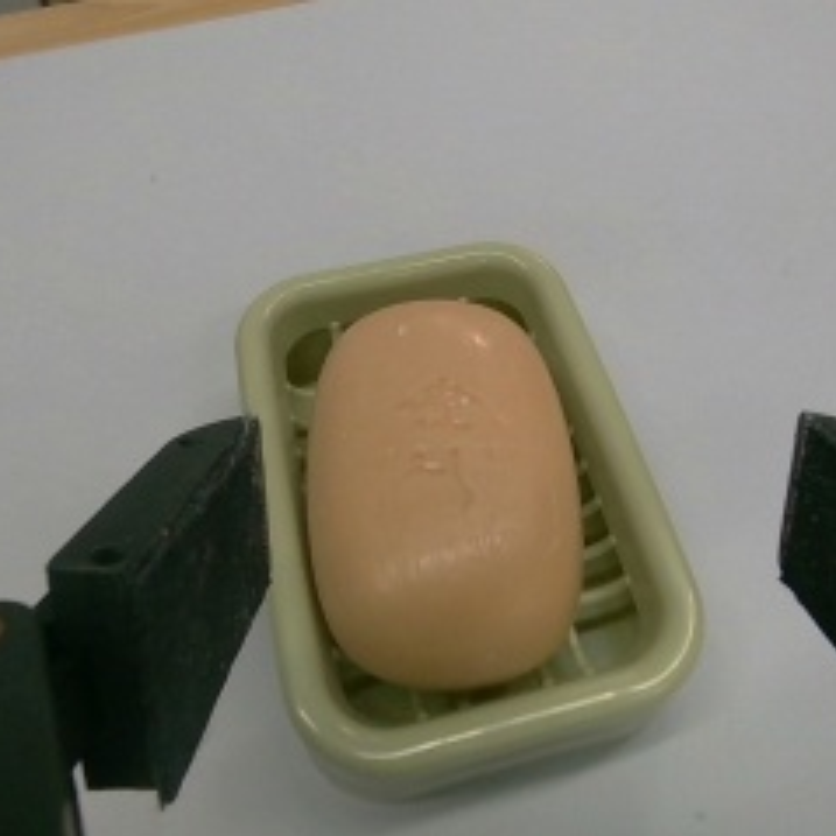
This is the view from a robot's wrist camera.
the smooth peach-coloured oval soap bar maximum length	8.3 centimetres
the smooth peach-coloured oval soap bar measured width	5.4 centimetres
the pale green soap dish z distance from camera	13.9 centimetres
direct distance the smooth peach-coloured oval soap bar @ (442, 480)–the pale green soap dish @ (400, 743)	4.9 centimetres
